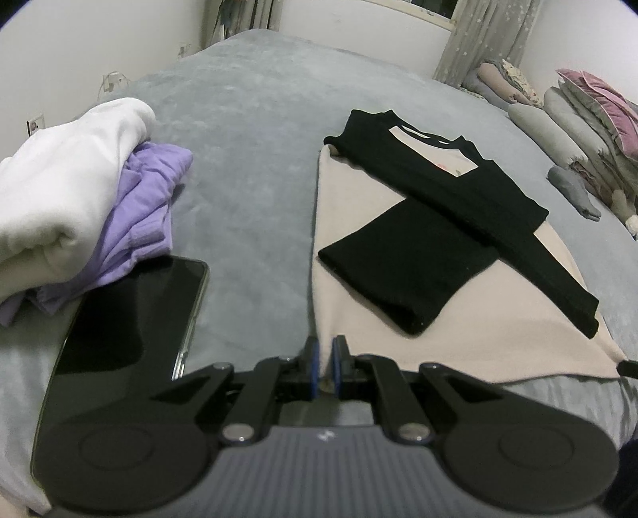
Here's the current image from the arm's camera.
range to the shirt at column 359, row 223 - 24.8 cm.
camera depth of the phone at column 132, row 319 - 14.2 cm.
the pillows at column 558, row 132 or the bed at column 247, row 167 farther away - The pillows.
the spot at column 361, row 58 depth - 102.3 cm.
the spot at column 534, row 370 depth (from camera) - 18.5 cm.
